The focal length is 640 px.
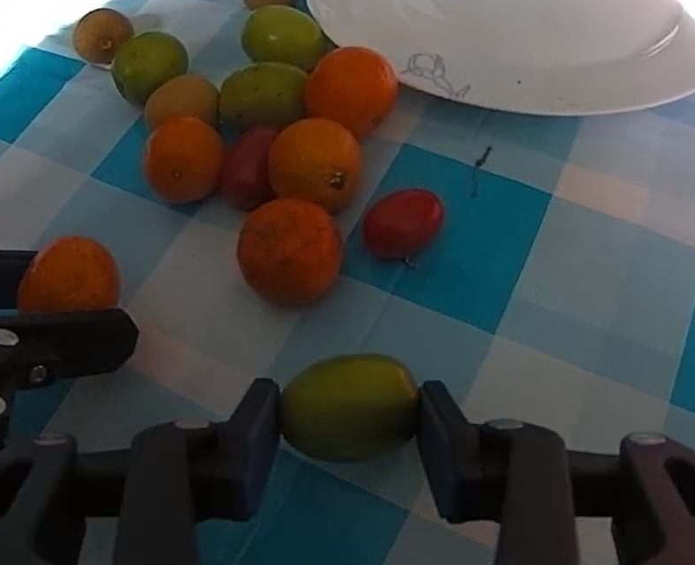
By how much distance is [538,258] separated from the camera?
0.20m

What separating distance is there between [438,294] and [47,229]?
0.493 ft

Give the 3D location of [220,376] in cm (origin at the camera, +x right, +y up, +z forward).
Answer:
(-3.8, -2.9, 19.4)

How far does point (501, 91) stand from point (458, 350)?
3.73 inches

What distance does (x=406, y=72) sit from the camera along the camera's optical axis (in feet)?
0.75

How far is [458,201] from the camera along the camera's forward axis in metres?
0.21

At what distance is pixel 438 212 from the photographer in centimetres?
19.7

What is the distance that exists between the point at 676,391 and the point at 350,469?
9.7 centimetres

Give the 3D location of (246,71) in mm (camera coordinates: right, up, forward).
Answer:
(-37, 77, 228)

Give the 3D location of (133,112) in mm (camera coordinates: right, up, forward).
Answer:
(-92, 72, 262)

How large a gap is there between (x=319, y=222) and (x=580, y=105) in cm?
10.2

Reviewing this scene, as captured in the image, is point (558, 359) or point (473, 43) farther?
point (473, 43)

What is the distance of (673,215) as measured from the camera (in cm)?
20.3

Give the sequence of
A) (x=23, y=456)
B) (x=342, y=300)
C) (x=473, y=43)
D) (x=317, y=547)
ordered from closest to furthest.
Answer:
(x=23, y=456) < (x=317, y=547) < (x=342, y=300) < (x=473, y=43)

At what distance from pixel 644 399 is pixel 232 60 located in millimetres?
213

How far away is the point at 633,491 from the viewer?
0.08 metres

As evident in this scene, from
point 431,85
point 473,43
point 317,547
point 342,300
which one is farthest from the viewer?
point 473,43

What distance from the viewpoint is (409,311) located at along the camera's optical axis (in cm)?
19.7

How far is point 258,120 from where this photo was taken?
22.6 cm

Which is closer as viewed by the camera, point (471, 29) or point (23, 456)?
point (23, 456)

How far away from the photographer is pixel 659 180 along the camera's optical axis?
210 millimetres

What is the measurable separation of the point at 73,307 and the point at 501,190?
0.462 ft

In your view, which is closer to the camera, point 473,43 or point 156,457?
point 156,457
